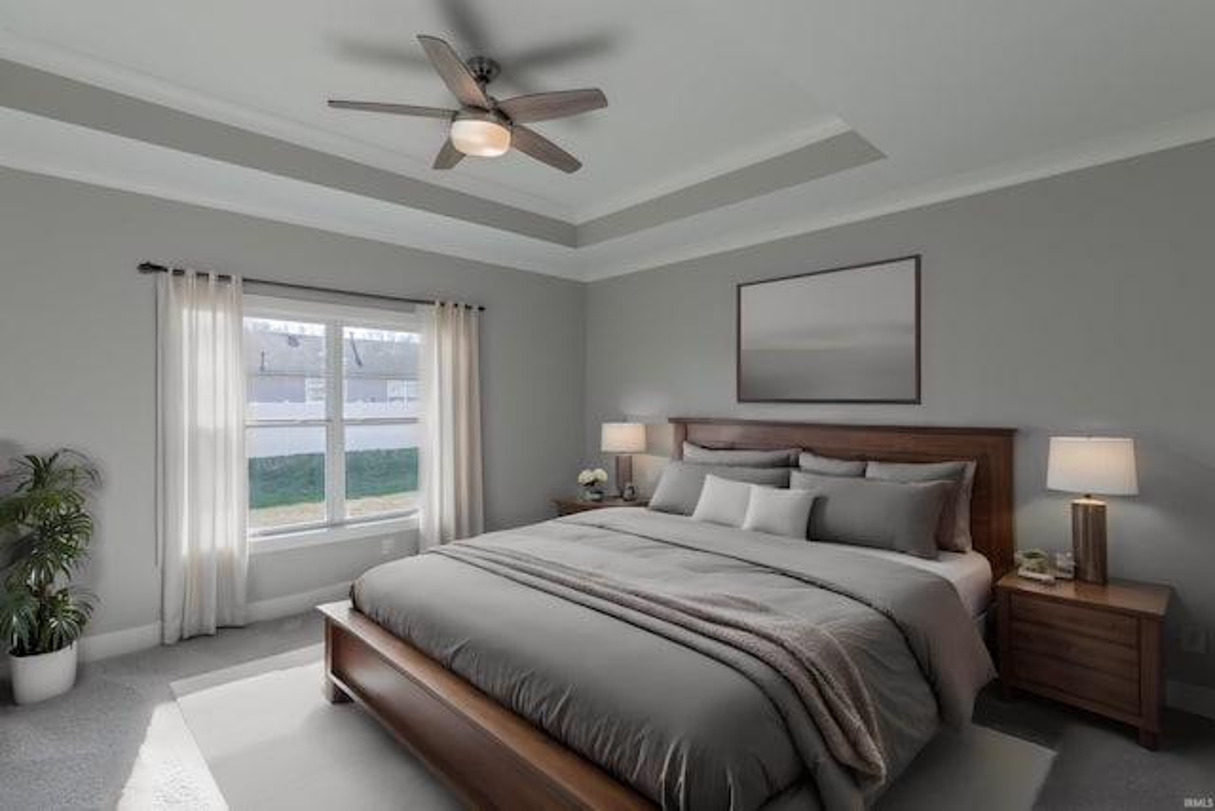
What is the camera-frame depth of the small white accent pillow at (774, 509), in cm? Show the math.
Edges: (747, 503), (810, 515)
Physical span across the line of sight ≈ 34.2 cm
Apparent span = √((810 − 747)² + (515 − 503)²) = 64 px
Focal length ≈ 590 px
Distance = focal length × physical span ÷ apparent span = 590 × 34.2 ÷ 64 = 315.3 cm
